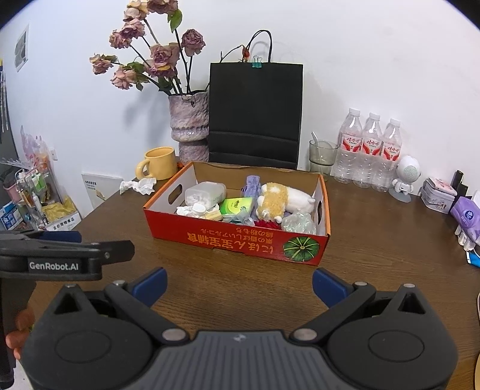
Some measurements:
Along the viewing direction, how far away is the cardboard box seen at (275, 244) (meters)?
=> 0.356 meters.
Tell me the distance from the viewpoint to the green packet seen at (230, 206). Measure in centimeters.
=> 46.2 centimeters.
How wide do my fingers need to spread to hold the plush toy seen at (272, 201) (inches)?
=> 2.3 inches.
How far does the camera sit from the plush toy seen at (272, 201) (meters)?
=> 0.430 meters.
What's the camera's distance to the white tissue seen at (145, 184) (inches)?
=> 23.0 inches.
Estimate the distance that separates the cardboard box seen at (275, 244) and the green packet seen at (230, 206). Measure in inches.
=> 5.8 inches.
